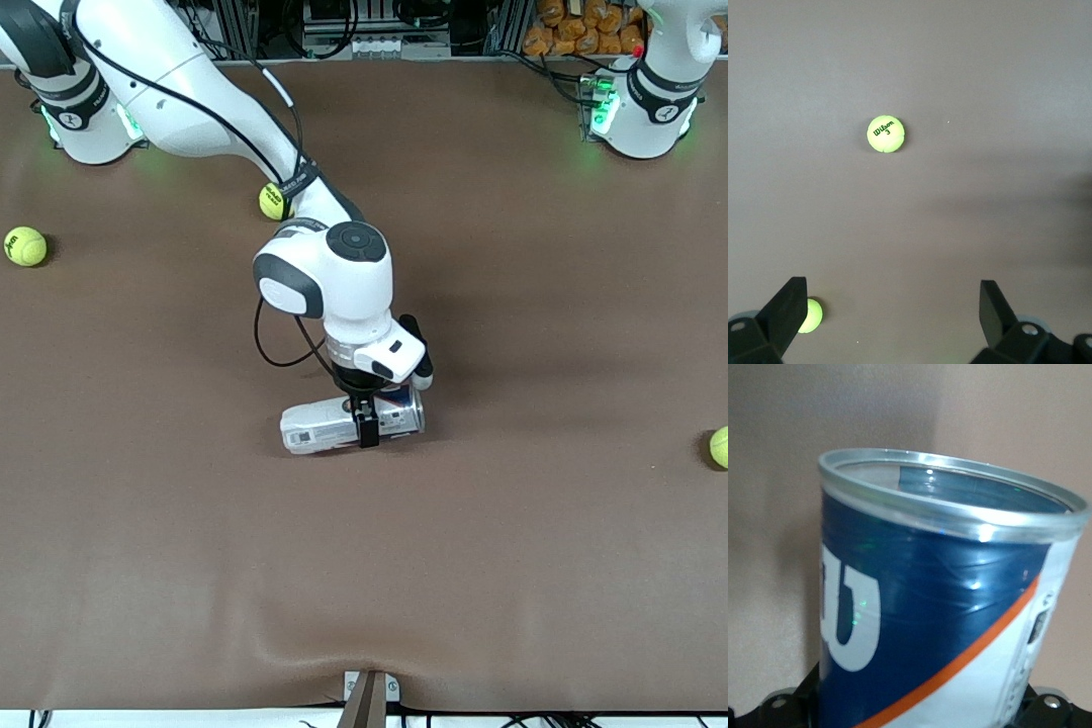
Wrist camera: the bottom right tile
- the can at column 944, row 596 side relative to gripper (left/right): right
